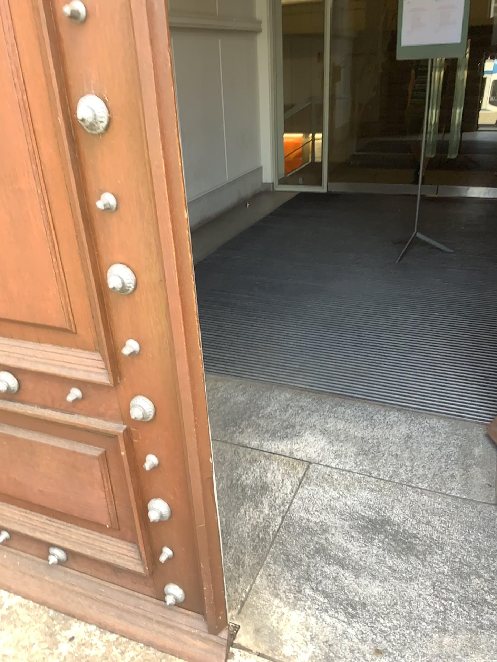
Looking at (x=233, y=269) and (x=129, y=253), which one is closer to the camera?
(x=129, y=253)

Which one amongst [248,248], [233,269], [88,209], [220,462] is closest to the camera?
[88,209]

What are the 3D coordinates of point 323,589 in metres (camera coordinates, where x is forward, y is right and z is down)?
(1.65, 0.23, 0.80)

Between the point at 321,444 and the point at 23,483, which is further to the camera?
the point at 321,444

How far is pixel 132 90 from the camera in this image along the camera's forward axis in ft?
2.99

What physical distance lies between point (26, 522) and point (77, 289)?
87 cm

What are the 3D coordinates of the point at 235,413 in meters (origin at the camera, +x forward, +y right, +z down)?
(2.51, -0.05, 0.41)

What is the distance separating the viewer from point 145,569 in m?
1.50

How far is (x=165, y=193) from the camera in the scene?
0.94 metres

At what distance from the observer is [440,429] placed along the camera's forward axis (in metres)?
2.35

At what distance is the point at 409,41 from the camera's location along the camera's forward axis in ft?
12.4

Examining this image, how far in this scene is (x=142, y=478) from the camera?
1.35 meters

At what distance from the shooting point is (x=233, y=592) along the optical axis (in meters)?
1.66

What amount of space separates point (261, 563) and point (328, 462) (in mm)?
558

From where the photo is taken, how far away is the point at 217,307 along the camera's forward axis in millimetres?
3670

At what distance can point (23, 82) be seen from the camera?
1.01 meters

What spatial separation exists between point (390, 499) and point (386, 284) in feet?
7.13

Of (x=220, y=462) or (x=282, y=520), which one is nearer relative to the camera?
(x=282, y=520)

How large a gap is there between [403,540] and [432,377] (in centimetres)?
110

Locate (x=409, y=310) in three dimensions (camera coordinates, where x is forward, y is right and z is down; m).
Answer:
(3.49, 1.03, -0.09)

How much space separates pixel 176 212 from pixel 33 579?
4.26 ft

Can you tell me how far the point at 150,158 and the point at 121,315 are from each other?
0.35 metres

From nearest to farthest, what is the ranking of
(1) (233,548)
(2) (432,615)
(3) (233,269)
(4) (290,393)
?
(2) (432,615) → (1) (233,548) → (4) (290,393) → (3) (233,269)
